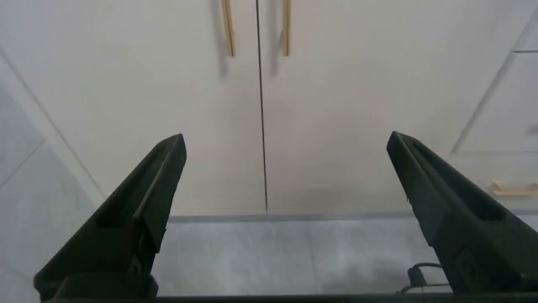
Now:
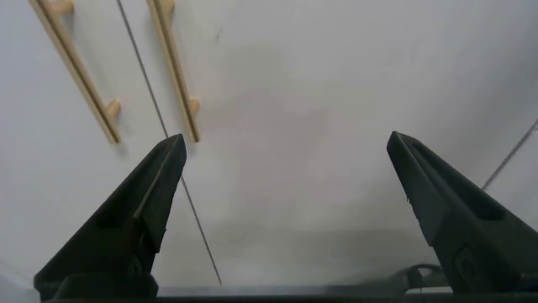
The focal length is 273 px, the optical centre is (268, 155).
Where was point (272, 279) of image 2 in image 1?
[308, 205]
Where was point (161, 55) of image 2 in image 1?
out of view
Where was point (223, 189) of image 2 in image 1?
[290, 108]
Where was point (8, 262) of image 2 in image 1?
[104, 185]
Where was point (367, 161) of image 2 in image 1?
[392, 83]
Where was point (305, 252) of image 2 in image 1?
[338, 172]
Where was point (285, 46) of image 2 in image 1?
out of view
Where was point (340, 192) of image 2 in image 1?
[372, 111]
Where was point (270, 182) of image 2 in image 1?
[324, 101]
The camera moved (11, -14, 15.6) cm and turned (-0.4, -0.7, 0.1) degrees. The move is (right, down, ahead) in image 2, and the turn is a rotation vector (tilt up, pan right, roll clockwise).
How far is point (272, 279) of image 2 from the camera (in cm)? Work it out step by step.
In image 1: (308, 205)
Lens distortion: small
Corrected for the turn = (308, 205) rotated by (0.4, 0.7, -0.1) degrees = (311, 203)
Disparity in y = 203 − 279 = -76 px
Pixels from centre = 203 − 155 = 48 px
Depth = (focal length × move down − pixels from centre × move ahead) / disparity = (273 × (-14) − 48 × 15.6) / (-76) = (-3822 − 748.8) / (-76) = -4570.8 / (-76) = 60.1 cm
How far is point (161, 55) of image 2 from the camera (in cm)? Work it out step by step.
In image 1: out of view, so can't triangulate
Depth ≈ 23.3 cm
